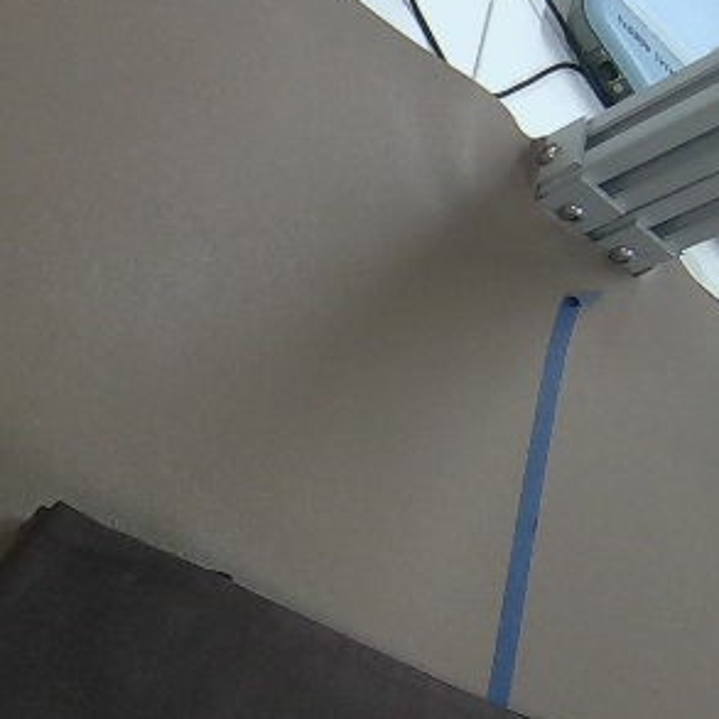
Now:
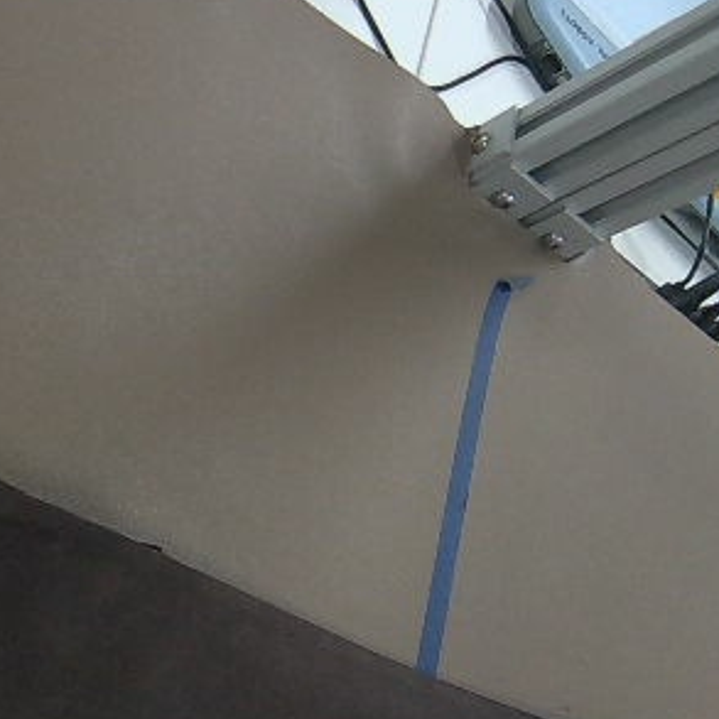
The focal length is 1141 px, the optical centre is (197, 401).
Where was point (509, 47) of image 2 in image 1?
[564, 54]
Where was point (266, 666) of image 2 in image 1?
[338, 698]
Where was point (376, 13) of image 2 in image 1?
[429, 16]
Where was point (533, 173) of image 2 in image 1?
[603, 185]
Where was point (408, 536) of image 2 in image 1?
[479, 561]
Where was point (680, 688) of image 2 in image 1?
out of view
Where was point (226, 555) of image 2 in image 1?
[297, 583]
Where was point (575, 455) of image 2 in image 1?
[646, 476]
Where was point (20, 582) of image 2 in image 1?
[90, 613]
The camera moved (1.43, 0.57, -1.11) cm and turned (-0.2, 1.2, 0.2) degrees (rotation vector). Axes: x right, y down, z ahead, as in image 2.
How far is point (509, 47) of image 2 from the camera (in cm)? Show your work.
Match in image 1: (564, 54)
Lens distortion: small
Corrected for the turn = (564, 54) rotated by (0.2, -1.2, -0.2) degrees = (537, 51)
Parallax in x = 537 - 509 = 28 px
Pixels from centre = 537 - 197 = 340 px
Depth = (focal length * move right - pixels from centre * move ahead) / parallax = (1141 * 1.43 - 340 * (-1.11)) / 28 = (1631.63 - (-377.4)) / 28 = 2009.03 / 28 = 71.8 cm
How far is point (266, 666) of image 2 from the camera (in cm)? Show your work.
Match in image 1: (338, 698)
Lens distortion: small
Corrected for the turn = (338, 698) rotated by (0.2, -1.2, -0.2) degrees = (315, 693)
Parallax in x = 315 - 266 = 49 px
Pixels from centre = 315 - 197 = 118 px
Depth = (focal length * move right - pixels from centre * move ahead) / parallax = (1141 * 1.43 - 118 * (-1.11)) / 49 = (1631.63 - (-130.98)) / 49 = 1762.61 / 49 = 36.0 cm
